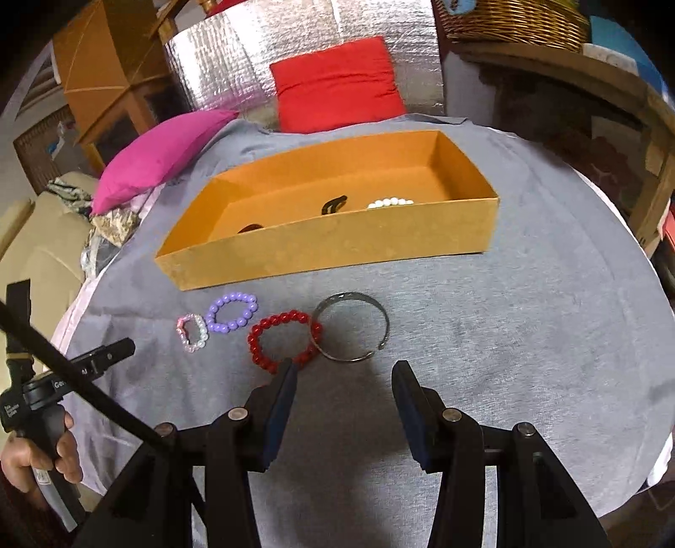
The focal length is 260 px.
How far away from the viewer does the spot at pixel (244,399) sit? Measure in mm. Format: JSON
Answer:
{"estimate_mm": 186}
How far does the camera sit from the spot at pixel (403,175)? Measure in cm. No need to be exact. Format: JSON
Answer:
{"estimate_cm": 33}
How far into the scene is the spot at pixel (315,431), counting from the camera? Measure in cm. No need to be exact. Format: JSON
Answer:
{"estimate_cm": 16}
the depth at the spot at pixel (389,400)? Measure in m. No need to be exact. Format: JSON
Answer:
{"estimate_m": 0.17}
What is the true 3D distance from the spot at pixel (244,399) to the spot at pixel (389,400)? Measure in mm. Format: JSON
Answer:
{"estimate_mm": 112}
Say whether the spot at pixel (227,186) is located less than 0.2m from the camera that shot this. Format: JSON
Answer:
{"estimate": false}
